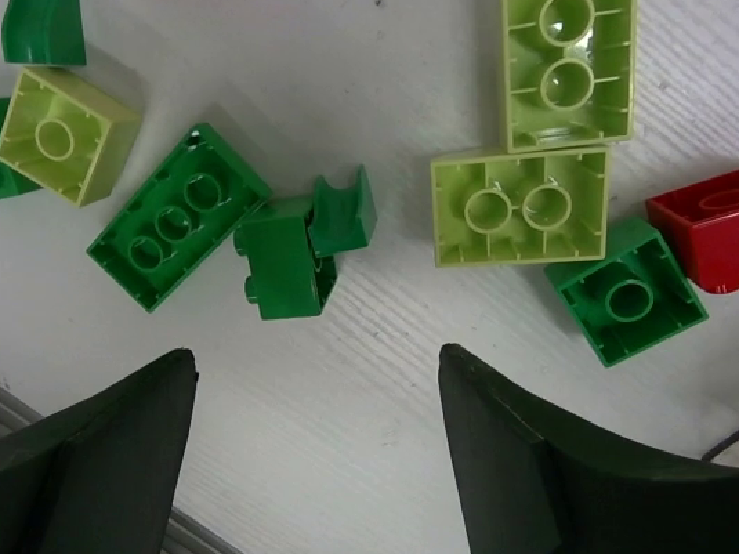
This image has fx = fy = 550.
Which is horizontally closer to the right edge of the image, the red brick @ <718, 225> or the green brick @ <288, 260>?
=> The red brick.
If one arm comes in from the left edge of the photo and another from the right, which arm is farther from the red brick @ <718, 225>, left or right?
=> Left.
